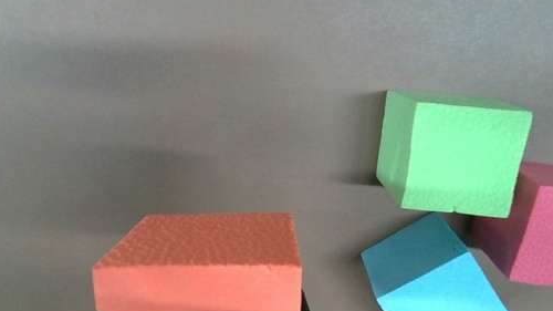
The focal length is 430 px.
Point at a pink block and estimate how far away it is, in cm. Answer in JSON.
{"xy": [548, 225], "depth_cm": 23.2}
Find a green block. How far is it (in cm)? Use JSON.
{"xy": [450, 152], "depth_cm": 22.8}
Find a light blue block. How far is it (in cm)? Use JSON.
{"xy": [434, 287], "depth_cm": 25.2}
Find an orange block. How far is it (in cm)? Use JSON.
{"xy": [197, 289], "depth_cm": 11.8}
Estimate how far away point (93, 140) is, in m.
0.312
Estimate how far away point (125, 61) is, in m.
0.295
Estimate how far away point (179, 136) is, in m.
0.304
